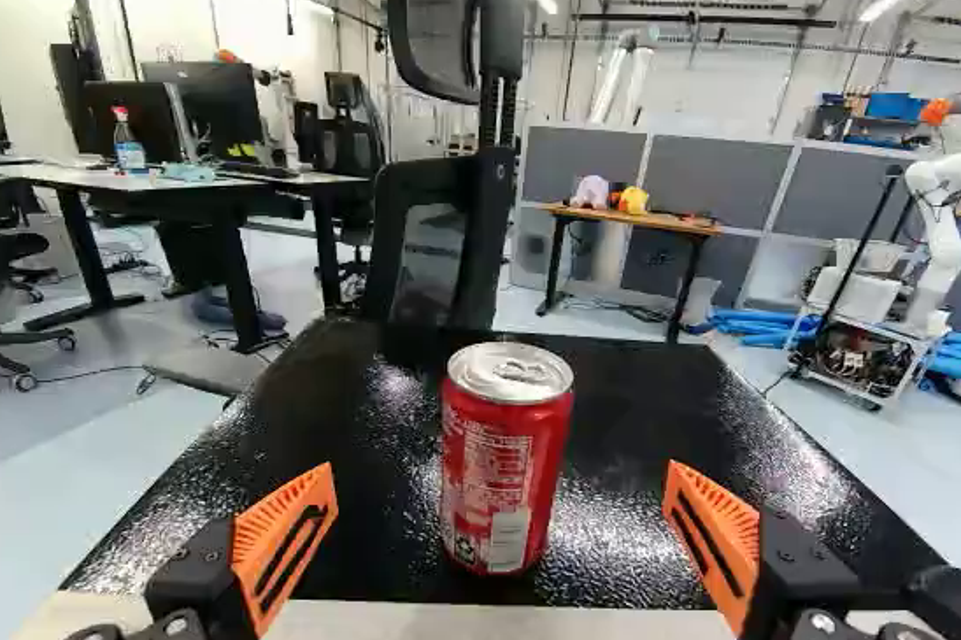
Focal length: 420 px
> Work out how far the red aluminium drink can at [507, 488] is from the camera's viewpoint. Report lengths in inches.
7.4
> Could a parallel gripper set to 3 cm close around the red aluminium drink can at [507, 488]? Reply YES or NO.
NO.
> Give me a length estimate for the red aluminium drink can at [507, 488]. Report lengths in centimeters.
11.6
